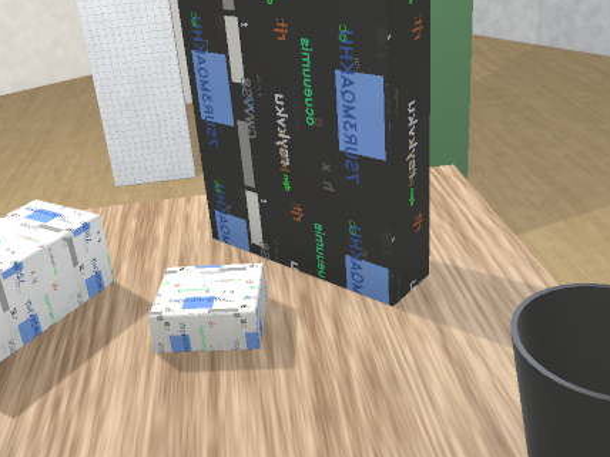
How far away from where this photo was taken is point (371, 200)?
476 mm

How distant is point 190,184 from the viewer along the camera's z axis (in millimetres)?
2401

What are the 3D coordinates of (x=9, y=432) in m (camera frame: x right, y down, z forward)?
(-0.182, 0.125, 0.421)

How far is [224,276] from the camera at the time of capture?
1.645 feet

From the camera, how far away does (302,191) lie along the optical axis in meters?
0.517

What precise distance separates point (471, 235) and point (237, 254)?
0.669 ft

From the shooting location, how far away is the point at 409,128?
46.0cm

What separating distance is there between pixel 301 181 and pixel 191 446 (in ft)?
0.681

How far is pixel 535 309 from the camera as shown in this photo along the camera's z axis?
36.1 cm

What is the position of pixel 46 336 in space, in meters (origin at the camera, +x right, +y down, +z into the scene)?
(-0.192, 0.080, 0.505)

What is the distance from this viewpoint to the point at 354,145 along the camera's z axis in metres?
0.465

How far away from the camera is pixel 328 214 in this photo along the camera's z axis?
1.671 feet

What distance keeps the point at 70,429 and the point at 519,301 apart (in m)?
0.319

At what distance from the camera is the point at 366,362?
45.5cm

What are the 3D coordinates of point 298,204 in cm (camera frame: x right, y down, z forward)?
(-0.5, -1.9, 52.6)
